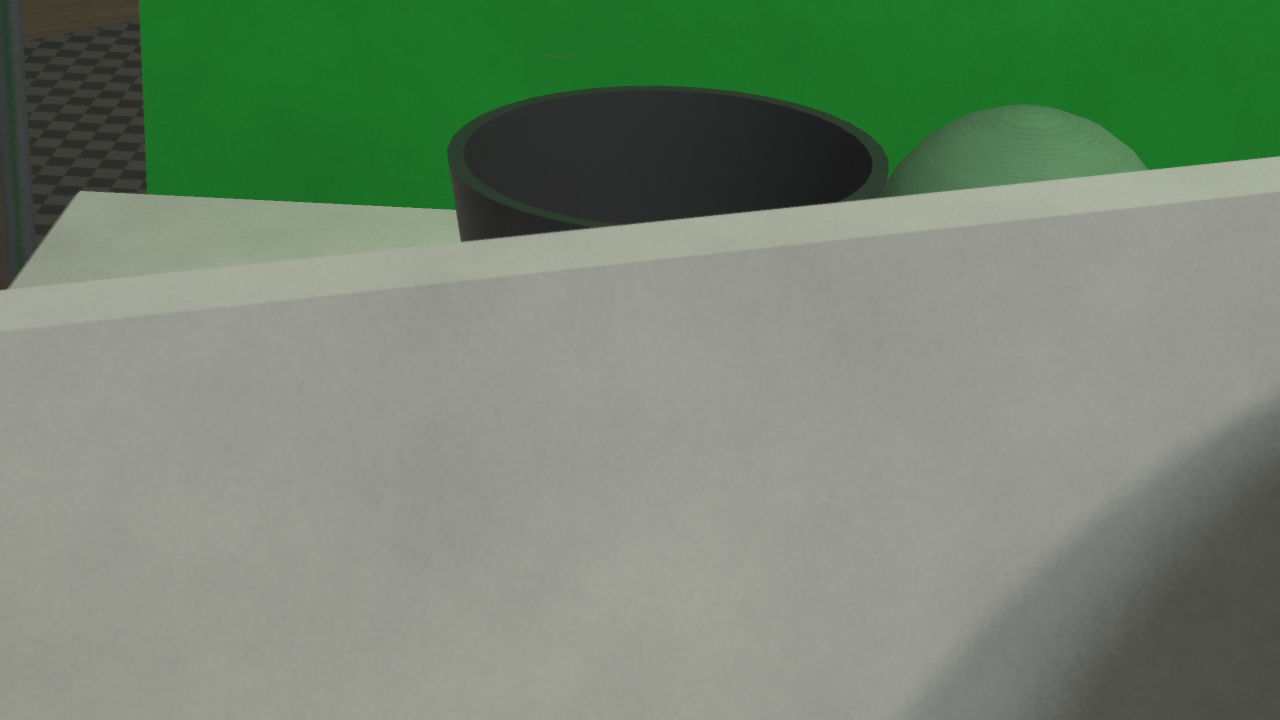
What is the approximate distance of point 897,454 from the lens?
0.407m

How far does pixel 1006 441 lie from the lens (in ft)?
1.353

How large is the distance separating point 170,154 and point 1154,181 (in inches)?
19.74

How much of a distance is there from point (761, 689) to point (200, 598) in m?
0.085

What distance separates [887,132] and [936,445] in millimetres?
448

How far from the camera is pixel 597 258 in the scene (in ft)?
1.251

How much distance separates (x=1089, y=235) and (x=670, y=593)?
77mm

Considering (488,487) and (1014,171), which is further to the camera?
(1014,171)

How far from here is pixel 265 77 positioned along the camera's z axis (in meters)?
0.855

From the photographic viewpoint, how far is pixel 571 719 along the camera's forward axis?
40.5 cm

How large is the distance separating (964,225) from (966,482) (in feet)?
0.130

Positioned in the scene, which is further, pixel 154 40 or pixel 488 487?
pixel 154 40

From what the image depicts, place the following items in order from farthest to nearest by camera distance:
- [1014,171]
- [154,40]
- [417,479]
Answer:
[154,40] → [1014,171] → [417,479]

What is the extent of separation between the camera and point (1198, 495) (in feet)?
1.406

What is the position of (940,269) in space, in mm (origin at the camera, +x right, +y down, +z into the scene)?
(41, -12, 397)

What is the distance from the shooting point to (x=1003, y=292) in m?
0.402

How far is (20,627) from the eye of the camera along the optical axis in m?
0.370

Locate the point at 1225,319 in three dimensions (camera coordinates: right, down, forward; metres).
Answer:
(0.084, -0.006, 0.418)

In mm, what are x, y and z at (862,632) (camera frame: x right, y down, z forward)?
(32, 39, 417)

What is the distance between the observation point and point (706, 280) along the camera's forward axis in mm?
385

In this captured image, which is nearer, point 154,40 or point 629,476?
point 629,476

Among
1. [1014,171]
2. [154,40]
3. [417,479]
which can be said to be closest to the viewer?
[417,479]
